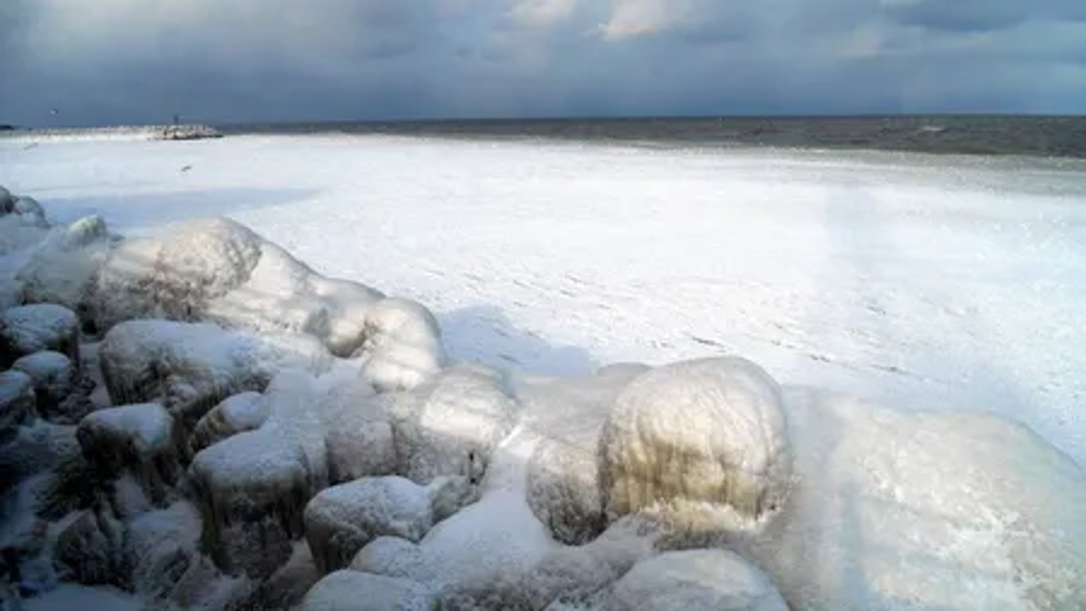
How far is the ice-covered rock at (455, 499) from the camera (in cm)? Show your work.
Edges: (427, 490), (478, 490)
Physical size ≈ 31.0 cm
Size in pixels = 478 - 427 = 51 px
Focal length ≈ 690 px
Depth = focal length × physical size / size in pixels = 690 × 31.0 / 51 = 419.4 cm
